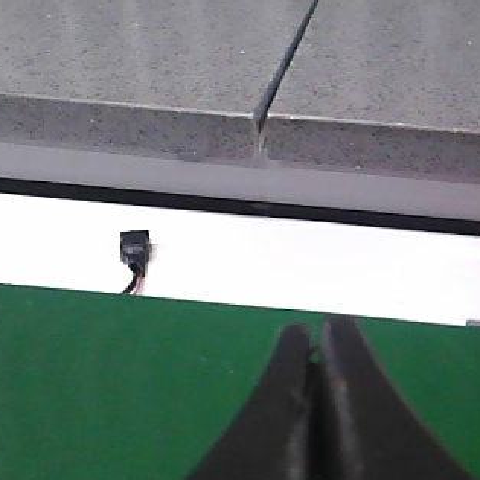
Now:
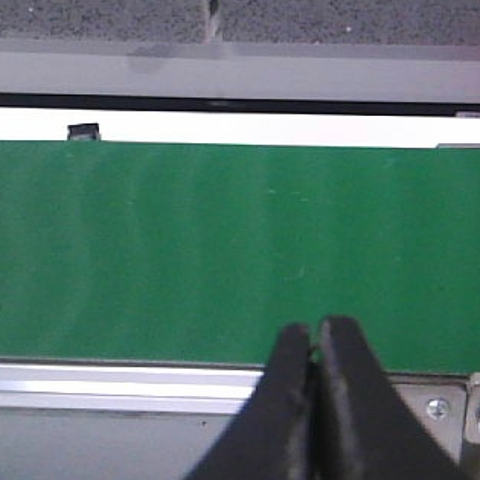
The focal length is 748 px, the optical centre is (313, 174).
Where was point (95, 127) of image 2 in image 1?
[145, 234]
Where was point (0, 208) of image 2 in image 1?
[68, 373]
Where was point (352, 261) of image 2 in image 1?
hidden
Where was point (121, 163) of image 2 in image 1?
[175, 323]
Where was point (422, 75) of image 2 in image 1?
[456, 196]
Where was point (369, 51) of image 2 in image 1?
[407, 174]
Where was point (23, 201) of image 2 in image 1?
[88, 366]
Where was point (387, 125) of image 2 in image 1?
[420, 242]
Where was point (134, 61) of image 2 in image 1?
[185, 166]
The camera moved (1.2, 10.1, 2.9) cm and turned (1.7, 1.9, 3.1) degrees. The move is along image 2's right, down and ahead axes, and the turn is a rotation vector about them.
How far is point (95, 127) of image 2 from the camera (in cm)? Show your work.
In image 1: (145, 234)
Lens distortion: small
Corrected for the turn = (145, 234) rotated by (-1.7, -1.9, -3.1) degrees = (122, 267)
Disparity in y = 267 - 127 = 140 px
Pixels from centre = 267 - 174 = 93 px
Depth = (focal length * move down - pixels from centre * move ahead) / disparity = (748 * 10.1 - 93 * 2.9) / 140 = (7554.8 - 269.7) / 140 = 7285.1 / 140 = 52.0 cm
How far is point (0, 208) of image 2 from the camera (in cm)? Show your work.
In image 1: (68, 373)
Lens distortion: small
Corrected for the turn = (68, 373) rotated by (-1.7, -1.9, -3.1) degrees = (50, 413)
Disparity in y = 413 - 208 = 205 px
Pixels from centre = 413 - 174 = 239 px
Depth = (focal length * move down - pixels from centre * move ahead) / disparity = (748 * 10.1 - 239 * 2.9) / 205 = (7554.8 - 693.1) / 205 = 6861.7 / 205 = 33.5 cm
